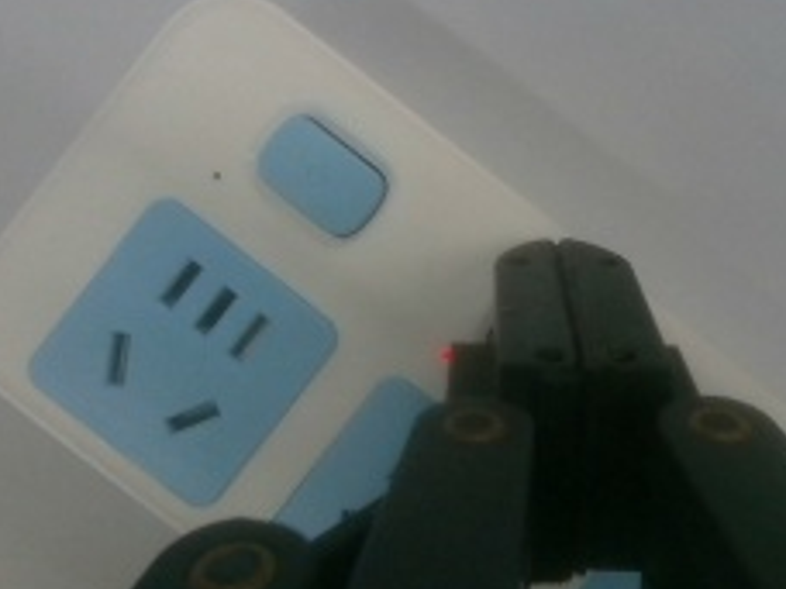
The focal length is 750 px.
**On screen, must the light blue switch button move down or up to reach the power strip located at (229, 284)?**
down

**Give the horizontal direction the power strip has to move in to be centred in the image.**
right

